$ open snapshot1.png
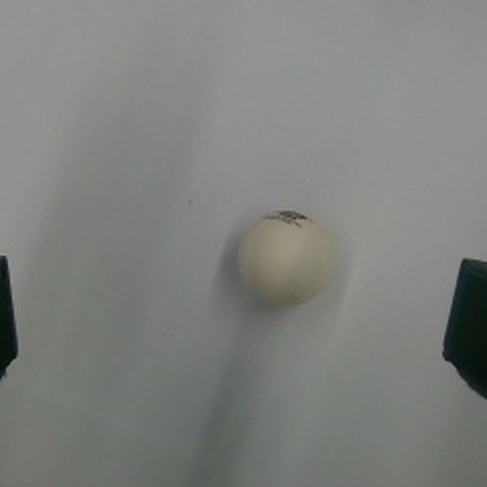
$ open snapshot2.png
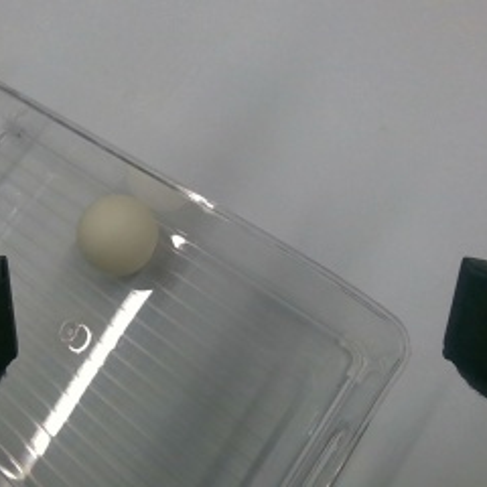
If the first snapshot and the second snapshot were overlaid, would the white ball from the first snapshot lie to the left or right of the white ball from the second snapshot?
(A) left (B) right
(B) right
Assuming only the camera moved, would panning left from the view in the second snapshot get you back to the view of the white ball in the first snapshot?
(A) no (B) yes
(B) yes
